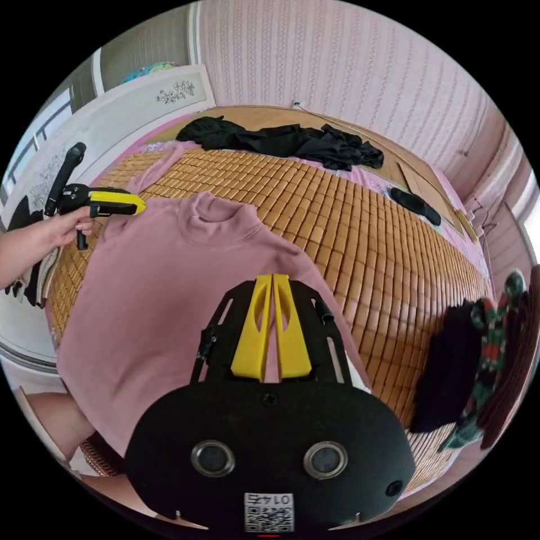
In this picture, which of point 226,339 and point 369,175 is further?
point 369,175

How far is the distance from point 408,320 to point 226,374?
0.350 meters

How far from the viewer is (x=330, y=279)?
0.271m

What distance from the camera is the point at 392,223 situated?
1.132 feet

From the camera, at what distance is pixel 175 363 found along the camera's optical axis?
0.677 feet

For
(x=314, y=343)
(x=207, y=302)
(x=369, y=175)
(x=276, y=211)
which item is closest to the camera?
(x=314, y=343)

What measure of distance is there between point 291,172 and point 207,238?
311 millimetres

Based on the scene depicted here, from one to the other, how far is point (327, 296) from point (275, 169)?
0.389 metres

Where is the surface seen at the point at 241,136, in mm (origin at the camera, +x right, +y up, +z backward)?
(-114, 522, -454)

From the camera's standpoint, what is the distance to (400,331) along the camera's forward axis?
0.232 m

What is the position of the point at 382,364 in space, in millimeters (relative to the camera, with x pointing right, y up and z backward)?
(194, -154, -210)

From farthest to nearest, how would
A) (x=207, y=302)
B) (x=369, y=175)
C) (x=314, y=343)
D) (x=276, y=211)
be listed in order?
(x=369, y=175) → (x=276, y=211) → (x=207, y=302) → (x=314, y=343)

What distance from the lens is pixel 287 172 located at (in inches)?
15.68

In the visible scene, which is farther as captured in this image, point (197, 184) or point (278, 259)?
point (197, 184)

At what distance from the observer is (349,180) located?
407 millimetres

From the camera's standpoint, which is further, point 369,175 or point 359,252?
point 369,175

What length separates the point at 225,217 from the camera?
0.976 ft

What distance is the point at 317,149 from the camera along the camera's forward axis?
414mm

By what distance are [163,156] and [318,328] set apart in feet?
2.858

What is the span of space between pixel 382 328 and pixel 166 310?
387 mm

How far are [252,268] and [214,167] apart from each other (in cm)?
39.6

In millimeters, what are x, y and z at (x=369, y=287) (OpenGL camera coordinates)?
(187, -22, -266)

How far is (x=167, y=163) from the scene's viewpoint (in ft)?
1.385
